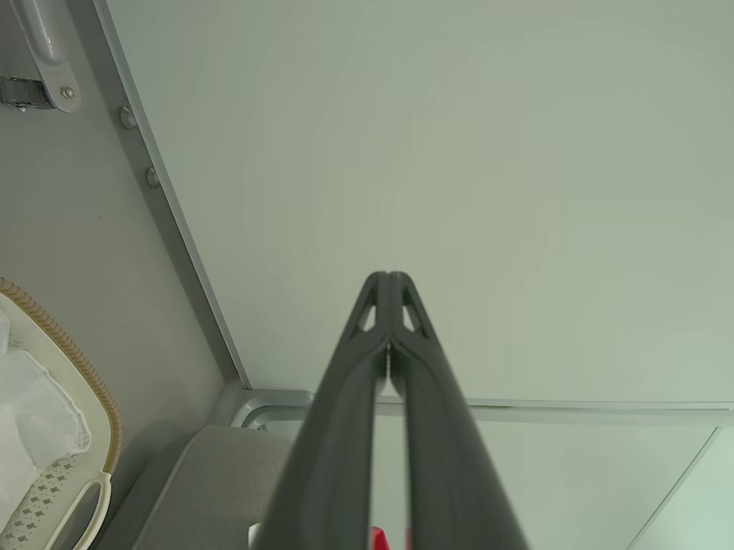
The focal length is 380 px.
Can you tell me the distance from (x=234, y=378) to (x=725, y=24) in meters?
1.164

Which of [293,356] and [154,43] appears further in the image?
[293,356]

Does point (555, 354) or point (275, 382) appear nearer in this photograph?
point (555, 354)

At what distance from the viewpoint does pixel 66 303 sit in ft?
1.810

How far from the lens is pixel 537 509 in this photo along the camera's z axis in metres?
1.124

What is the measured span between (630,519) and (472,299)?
3.272 feet

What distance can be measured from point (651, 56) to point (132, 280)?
2.823 ft

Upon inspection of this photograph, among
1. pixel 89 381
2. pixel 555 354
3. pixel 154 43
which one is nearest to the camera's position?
pixel 89 381

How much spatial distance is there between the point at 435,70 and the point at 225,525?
705mm

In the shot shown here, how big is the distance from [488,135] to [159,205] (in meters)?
0.630

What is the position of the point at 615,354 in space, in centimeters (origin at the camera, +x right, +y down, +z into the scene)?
(49.0, 15.6, 71.7)

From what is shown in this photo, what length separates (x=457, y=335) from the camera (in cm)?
77.1

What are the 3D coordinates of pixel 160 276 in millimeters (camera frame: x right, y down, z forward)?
(-409, 1, 754)

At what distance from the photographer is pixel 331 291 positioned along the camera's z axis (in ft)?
2.476

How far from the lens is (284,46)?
508 mm

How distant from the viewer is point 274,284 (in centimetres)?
76.4

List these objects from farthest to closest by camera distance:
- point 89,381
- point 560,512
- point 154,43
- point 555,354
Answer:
point 560,512, point 555,354, point 154,43, point 89,381

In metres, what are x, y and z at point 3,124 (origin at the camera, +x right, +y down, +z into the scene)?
(-0.456, -0.188, 0.452)

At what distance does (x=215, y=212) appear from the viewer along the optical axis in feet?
2.234

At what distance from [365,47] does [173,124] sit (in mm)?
331

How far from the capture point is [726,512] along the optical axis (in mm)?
1003

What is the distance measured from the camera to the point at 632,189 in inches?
20.81

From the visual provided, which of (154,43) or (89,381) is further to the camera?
(154,43)
